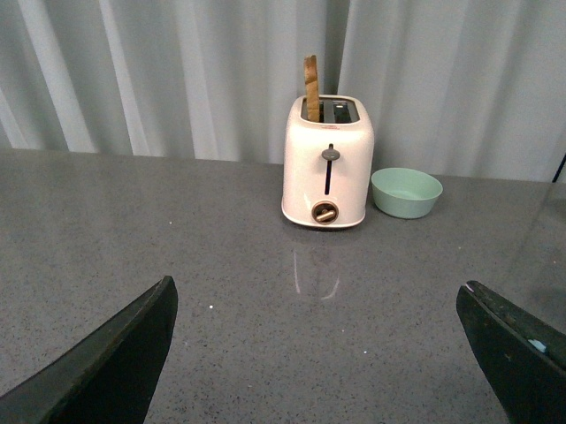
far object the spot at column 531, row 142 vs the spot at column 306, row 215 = the spot at column 531, row 142
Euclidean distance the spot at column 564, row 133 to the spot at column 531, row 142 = 5.4cm
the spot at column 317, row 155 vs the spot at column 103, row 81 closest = the spot at column 317, row 155
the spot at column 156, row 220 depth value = 58.5cm
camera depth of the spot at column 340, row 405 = 32.1cm
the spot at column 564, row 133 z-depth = 67.4cm
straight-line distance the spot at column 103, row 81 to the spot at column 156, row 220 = 36.9cm
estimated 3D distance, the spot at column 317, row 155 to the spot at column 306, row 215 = 9.8cm
